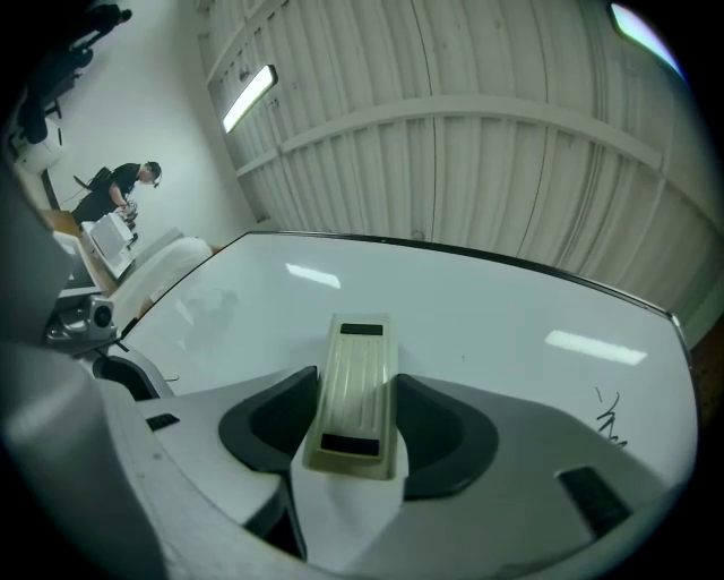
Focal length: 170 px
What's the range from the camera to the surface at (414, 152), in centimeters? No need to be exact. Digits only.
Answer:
96
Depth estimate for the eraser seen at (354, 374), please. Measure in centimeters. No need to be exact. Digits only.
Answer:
10
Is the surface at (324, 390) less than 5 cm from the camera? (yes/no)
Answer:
no
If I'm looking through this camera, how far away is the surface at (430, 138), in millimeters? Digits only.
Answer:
846
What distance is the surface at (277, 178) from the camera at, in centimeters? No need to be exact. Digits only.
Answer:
176
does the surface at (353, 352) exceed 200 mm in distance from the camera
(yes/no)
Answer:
no
